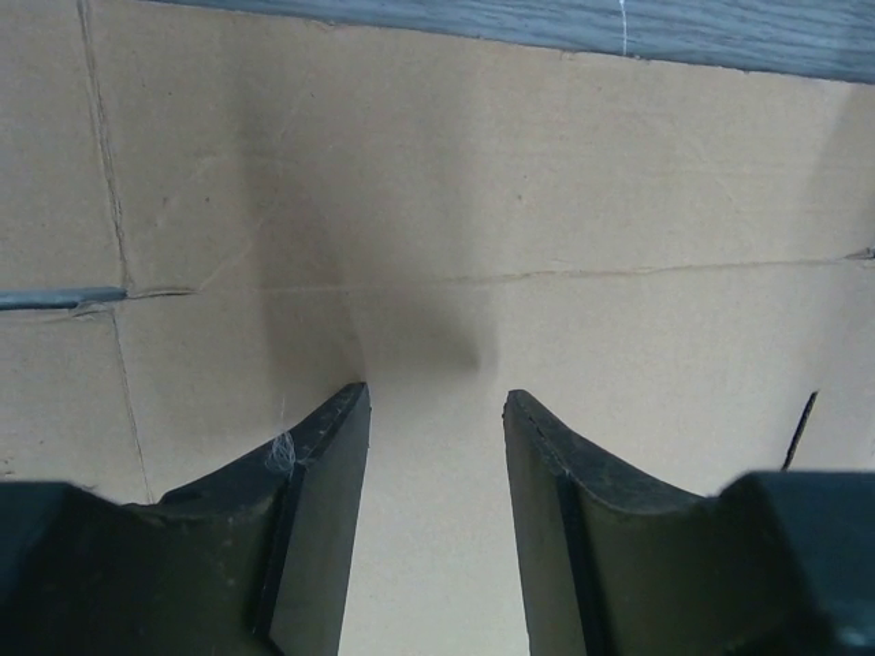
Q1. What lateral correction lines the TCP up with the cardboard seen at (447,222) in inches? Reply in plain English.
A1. Best guess: 0.2 inches to the right.

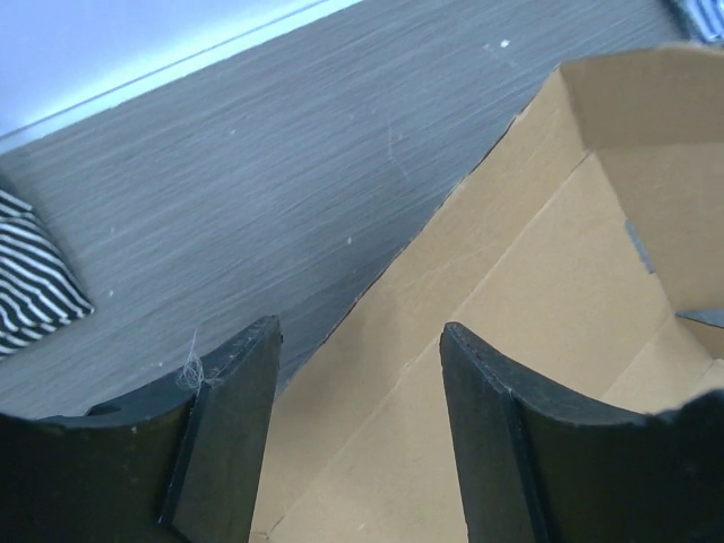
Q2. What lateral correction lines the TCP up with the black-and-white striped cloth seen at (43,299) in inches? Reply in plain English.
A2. Best guess: 9.6 inches to the left.

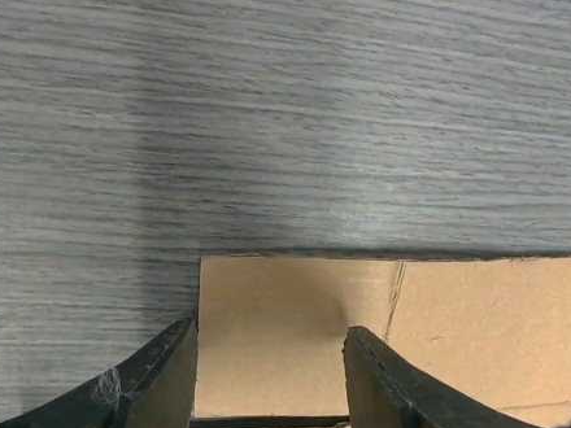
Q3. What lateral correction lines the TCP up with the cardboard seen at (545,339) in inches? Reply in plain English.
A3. Best guess: 3.9 inches to the right.

